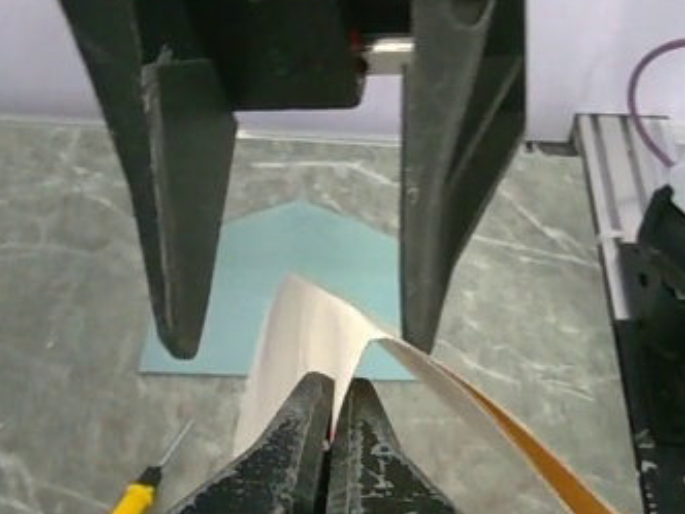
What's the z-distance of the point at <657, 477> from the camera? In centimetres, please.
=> 60.3
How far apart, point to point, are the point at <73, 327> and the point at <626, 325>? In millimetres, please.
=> 432
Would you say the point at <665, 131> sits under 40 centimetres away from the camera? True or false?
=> false
